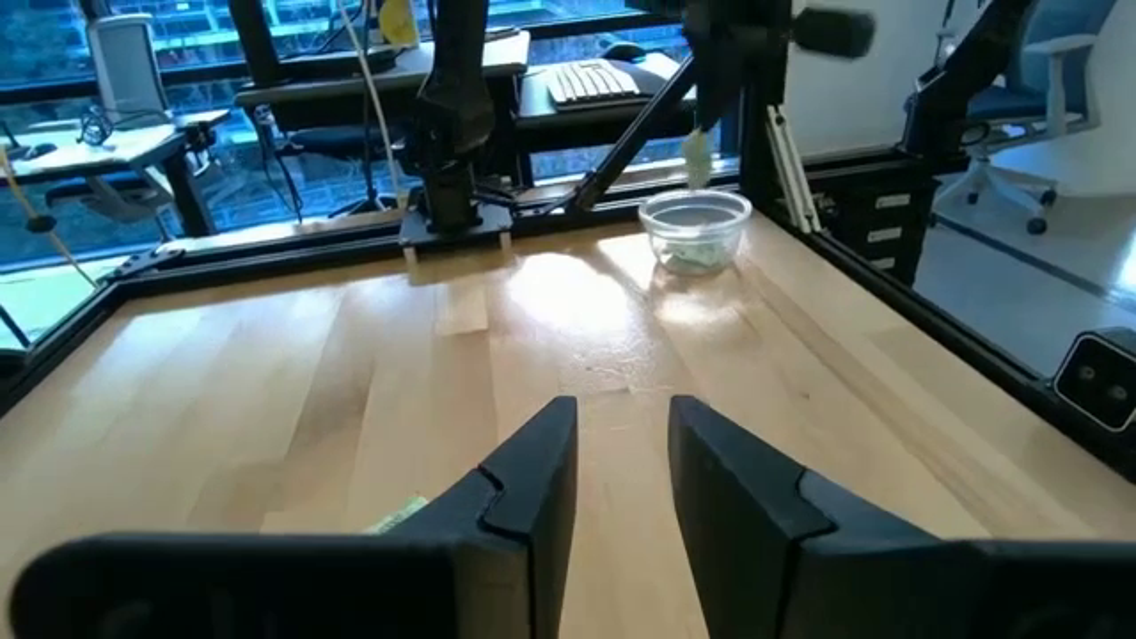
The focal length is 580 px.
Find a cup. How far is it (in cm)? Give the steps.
Location: (696, 231)
Endpoints: (645, 230), (742, 230)
Size in pixels = 742 − 645 = 97 px
Actual size ≈ 8.4 cm
Depth = focal length × actual size ÷ size in pixels = 580 × 8.4 ÷ 97 = 50.2 cm
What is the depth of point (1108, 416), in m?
0.299
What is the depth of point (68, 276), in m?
2.094
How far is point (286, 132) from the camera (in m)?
0.832
